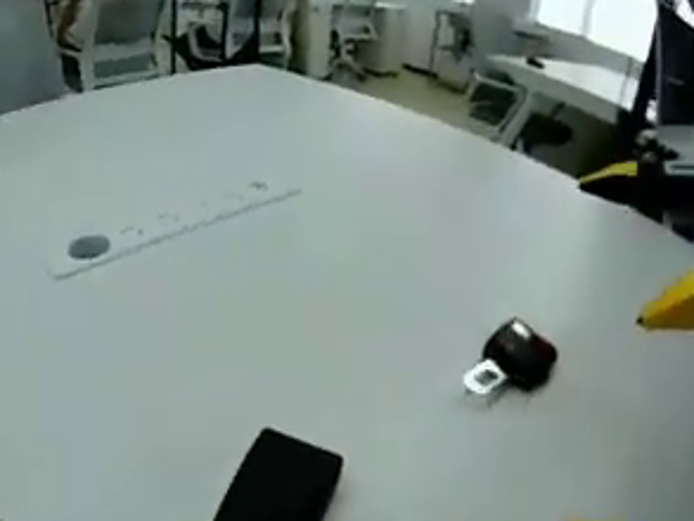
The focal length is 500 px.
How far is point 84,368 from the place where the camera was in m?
0.309

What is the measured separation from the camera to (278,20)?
2.886 metres

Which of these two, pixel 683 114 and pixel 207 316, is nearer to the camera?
pixel 207 316

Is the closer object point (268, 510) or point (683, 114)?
point (268, 510)

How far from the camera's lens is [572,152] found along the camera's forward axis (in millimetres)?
2421

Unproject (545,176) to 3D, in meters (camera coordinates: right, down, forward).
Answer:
(0.328, -0.139, 0.771)

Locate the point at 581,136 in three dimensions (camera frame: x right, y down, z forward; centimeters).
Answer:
(125.3, -65.9, 239.8)

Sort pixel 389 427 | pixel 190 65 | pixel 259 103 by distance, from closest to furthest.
pixel 389 427
pixel 259 103
pixel 190 65

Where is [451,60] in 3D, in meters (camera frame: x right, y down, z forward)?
(1.095, -2.011, 4.721)

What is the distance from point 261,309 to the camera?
0.394 meters

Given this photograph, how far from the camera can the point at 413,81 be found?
4.670m

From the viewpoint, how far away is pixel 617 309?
47.3cm

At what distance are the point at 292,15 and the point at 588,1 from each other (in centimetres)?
276.9

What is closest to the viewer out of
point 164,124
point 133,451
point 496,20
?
point 133,451

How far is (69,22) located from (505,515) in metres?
2.745

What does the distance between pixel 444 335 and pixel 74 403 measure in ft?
0.930

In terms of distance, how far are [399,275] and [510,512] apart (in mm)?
243

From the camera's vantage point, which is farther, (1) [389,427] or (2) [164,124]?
(2) [164,124]

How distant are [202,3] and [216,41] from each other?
0.411 metres

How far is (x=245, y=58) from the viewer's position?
2.771 meters

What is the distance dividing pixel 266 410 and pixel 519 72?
222.5 centimetres

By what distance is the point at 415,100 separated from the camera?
3.967 meters

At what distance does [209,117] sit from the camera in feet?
2.617
